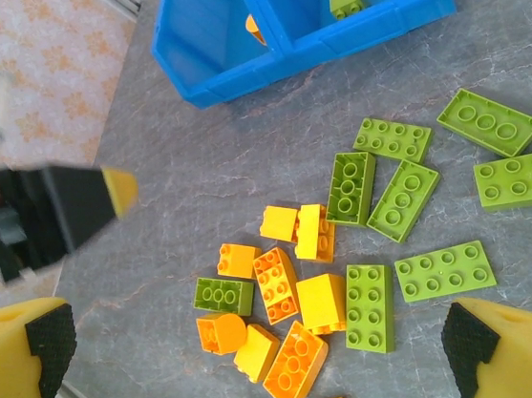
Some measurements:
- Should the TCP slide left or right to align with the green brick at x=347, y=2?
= right
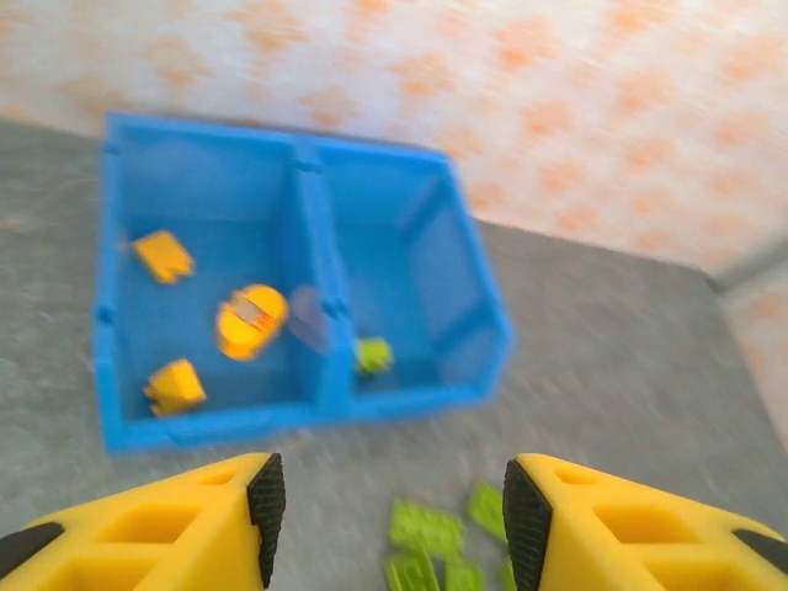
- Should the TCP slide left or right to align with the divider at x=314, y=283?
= left
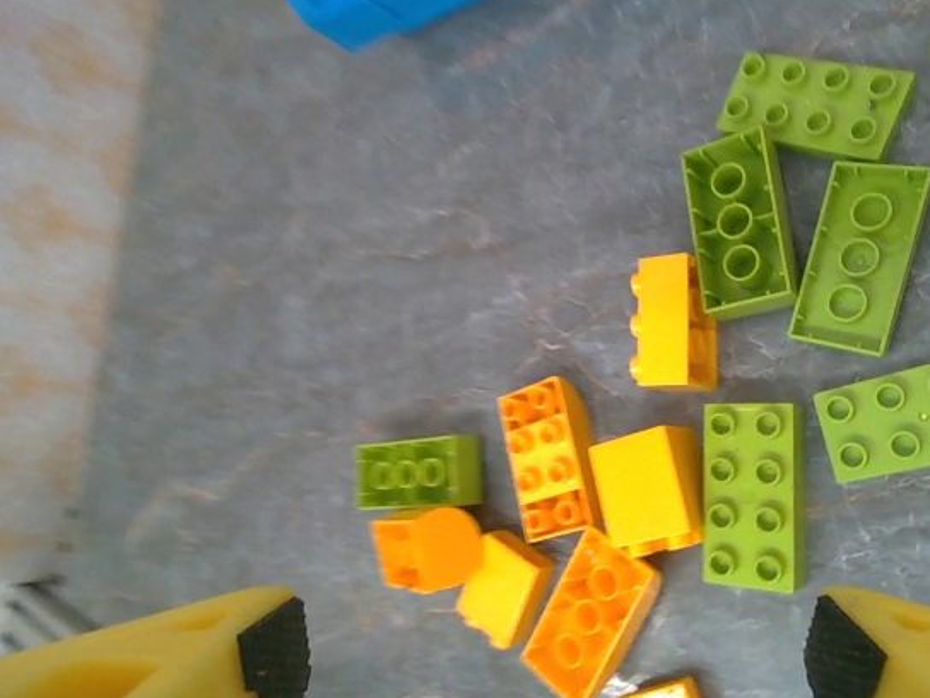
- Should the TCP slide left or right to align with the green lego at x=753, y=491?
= right
